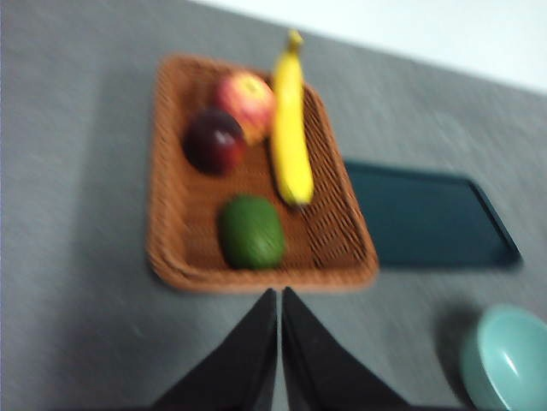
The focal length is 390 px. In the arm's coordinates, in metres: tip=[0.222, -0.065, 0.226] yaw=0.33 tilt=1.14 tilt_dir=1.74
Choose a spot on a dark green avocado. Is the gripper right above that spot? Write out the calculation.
Dark green avocado: at (252, 233)
Where the gripper would land: below the image
Error right in the image ≈ 0.022 m
Error up in the image ≈ 0.141 m
Image right, in the arm's axes = (cos(yaw), sin(yaw)) = (cos(0.33), sin(0.33)) = (0.946, 0.324)
Image up, in the arm's axes = (-sin(yaw), cos(yaw)) = (-0.324, 0.946)
Move = error right × image right + error up × image up = 0.022 × (0.946, 0.324) + 0.141 × (-0.324, 0.946) = (-0.025, 0.141) m
New position = tip + move = (0.222, -0.065) + (-0.025, 0.141) = (0.197, 0.076) m
Distance to move = √((-0.025)² + 0.141²) = 0.143 m
Lined up (within 0.02 m)? 0.143 ≥ 0.02, so no
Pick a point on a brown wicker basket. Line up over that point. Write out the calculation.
Brown wicker basket: at (170, 258)
Where the gripper would land: below the image
Error right in the image ≈ -0.038 m
Error up in the image ≈ 0.102 m
Image right, in the arm's axes = (cos(yaw), sin(yaw)) = (cos(0.33), sin(0.33)) = (0.946, 0.324)
Image up, in the arm's axes = (-sin(yaw), cos(yaw)) = (-0.324, 0.946)
Move = error right × image right + error up × image up = -0.038 × (0.946, 0.324) + 0.102 × (-0.324, 0.946) = (-0.069, 0.084) m
New position = tip + move = (0.222, -0.065) + (-0.069, 0.084) = (0.153, 0.019) m
Distance to move = √((-0.069)² + 0.084²) = 0.109 m
Lined up to begin with (within 0.02 m)? 0.109 ≥ 0.02, so no
